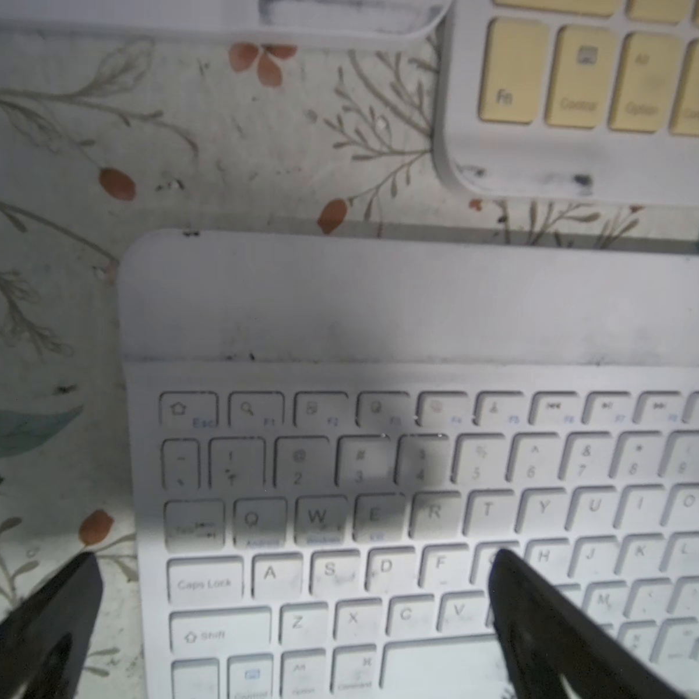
How does the arm need to move the fingertips, in the gripper frame, to reach the yellow-keyed keypad near (677, 90)?
Options: left by 93 millimeters, down by 98 millimeters and forward by 47 millimeters | left by 93 millimeters, up by 98 millimeters and forward by 47 millimeters | right by 93 millimeters, down by 98 millimeters and forward by 47 millimeters | right by 93 millimeters, up by 98 millimeters and forward by 47 millimeters

right by 93 millimeters, up by 98 millimeters and forward by 47 millimeters

